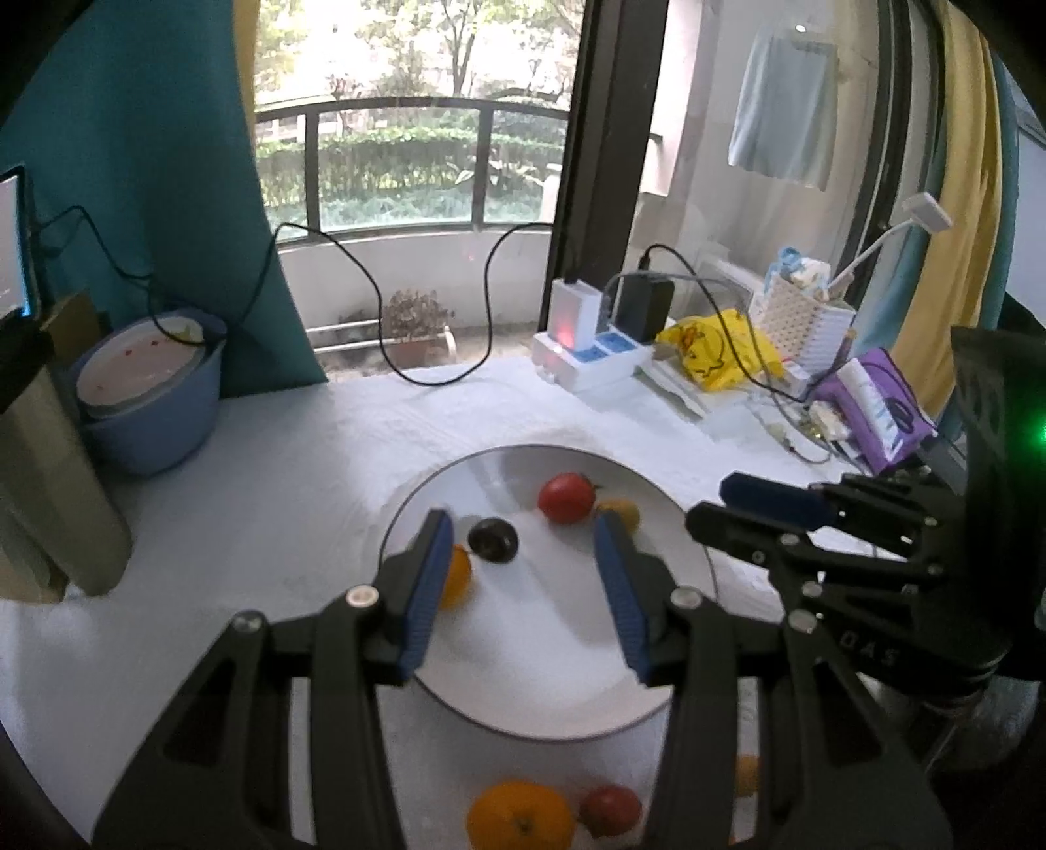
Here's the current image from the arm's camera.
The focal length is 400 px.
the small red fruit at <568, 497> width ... 3.4 centimeters.
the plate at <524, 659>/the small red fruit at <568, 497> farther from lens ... The small red fruit.
